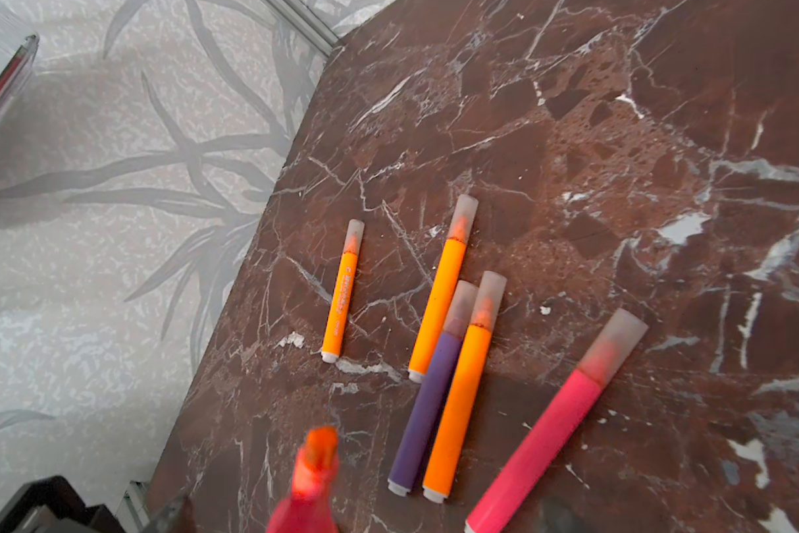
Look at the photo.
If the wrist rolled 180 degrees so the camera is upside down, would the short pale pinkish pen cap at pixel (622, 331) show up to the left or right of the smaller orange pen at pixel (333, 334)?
left
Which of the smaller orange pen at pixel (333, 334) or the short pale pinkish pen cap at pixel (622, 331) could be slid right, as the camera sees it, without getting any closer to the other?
the short pale pinkish pen cap
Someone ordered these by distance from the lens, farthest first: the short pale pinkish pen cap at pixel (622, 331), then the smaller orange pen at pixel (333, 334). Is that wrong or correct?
wrong
